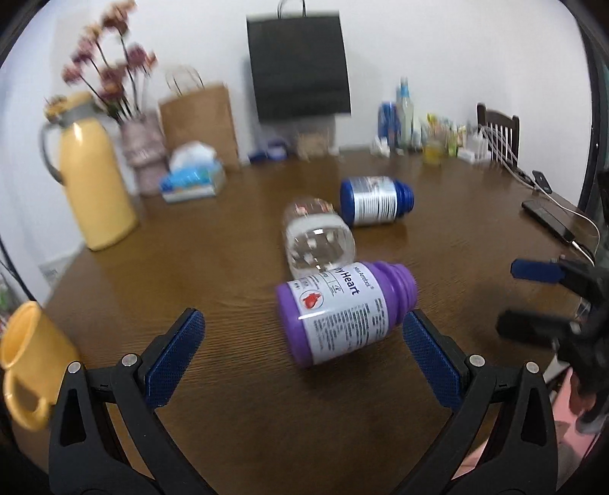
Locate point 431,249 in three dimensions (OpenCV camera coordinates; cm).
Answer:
(16.4, 0.8, 26.8)

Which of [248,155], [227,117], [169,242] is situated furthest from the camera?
[248,155]

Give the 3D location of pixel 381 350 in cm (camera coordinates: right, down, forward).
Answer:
(6.4, 8.7, 16.8)

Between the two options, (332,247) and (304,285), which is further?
(332,247)

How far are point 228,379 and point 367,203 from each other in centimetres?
24.7

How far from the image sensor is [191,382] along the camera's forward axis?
15.1cm

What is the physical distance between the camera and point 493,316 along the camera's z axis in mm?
170

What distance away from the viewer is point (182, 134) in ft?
1.82

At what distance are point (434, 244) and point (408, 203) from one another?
66 millimetres

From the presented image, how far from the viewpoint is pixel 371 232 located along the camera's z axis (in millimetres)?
310

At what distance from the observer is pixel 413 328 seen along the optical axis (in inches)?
3.80

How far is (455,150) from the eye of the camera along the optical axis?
68.3cm

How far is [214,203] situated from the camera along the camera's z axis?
1.438 ft

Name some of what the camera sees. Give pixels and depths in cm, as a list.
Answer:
- white wall (419, 57): 60.2 cm

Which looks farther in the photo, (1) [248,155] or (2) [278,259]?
(1) [248,155]

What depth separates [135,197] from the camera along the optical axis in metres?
0.56

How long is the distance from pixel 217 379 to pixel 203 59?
75.6 centimetres

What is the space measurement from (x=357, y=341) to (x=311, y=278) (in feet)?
0.17
